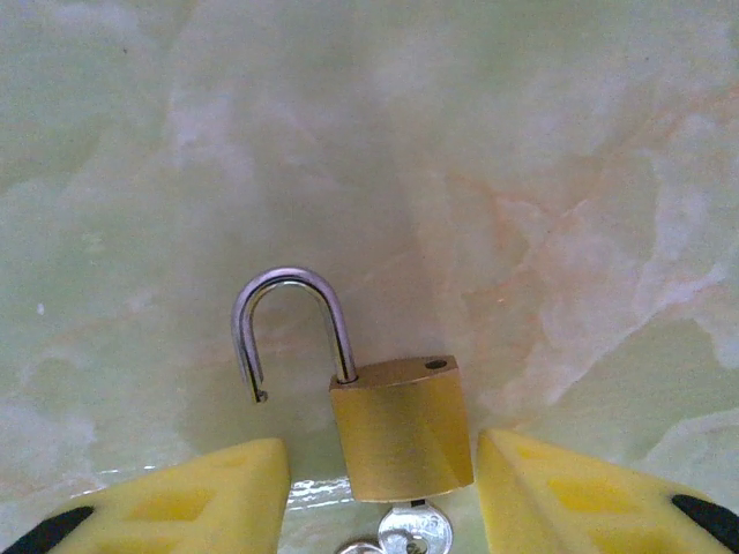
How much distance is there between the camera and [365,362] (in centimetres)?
9.2

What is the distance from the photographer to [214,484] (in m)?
0.07

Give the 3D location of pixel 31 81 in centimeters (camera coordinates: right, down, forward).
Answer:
(-6.0, -3.5, 7.8)

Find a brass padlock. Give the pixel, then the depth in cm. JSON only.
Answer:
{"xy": [403, 428], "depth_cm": 8.2}

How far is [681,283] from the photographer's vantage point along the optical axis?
0.09 m

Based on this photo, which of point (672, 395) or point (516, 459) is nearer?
point (516, 459)

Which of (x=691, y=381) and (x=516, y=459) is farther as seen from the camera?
(x=691, y=381)

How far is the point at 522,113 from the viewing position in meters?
0.09

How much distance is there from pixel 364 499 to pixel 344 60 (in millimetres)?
82

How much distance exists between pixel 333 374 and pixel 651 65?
0.283 feet

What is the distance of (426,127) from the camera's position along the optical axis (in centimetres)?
8.4

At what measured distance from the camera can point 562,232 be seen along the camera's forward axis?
0.09 m

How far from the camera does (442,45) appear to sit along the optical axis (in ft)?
0.27

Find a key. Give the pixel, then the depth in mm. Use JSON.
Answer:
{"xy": [415, 534], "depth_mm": 99}

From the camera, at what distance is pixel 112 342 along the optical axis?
0.09m

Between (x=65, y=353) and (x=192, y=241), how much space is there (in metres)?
0.03

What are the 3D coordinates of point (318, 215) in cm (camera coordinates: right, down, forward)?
(-1.0, -1.2, 8.6)

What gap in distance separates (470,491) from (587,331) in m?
0.04
